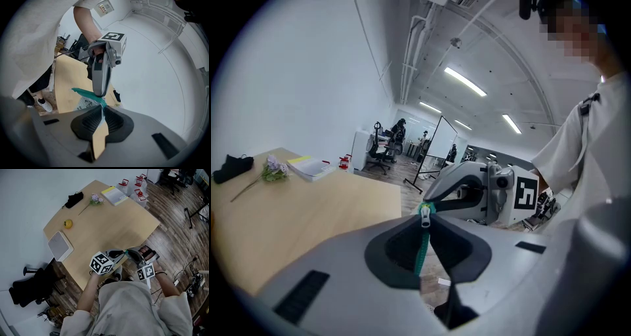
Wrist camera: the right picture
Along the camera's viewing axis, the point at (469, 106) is 14 feet out.
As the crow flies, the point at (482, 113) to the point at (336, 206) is 19 feet.
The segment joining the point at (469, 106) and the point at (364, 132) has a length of 16 feet.
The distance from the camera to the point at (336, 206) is 1 foot.
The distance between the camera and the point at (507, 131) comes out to 13 feet.
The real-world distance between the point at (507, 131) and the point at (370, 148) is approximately 19 feet.
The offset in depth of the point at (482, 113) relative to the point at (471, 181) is 13 feet.
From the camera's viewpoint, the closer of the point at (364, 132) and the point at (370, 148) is the point at (364, 132).
